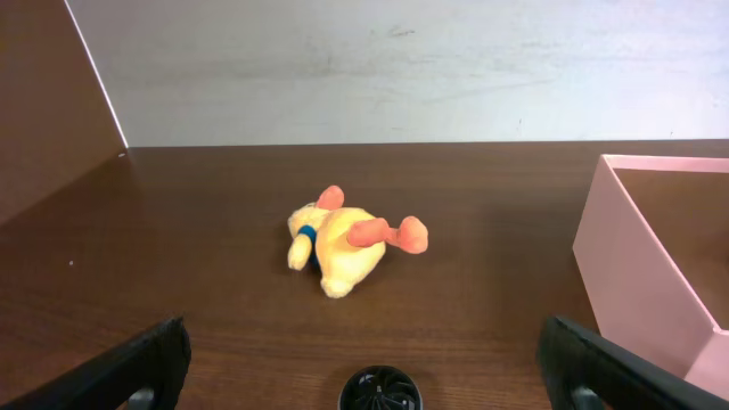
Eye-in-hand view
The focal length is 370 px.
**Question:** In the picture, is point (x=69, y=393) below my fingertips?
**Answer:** Yes.

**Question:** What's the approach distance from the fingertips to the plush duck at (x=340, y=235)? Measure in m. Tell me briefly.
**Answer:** I'd say 0.204 m.

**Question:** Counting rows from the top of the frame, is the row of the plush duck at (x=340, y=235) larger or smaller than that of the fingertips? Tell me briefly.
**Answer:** The row number is smaller for the plush duck at (x=340, y=235).

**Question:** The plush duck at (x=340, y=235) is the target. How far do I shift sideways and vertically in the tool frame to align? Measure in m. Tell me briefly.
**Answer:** You'd move 0.022 m left and 0.091 m down.

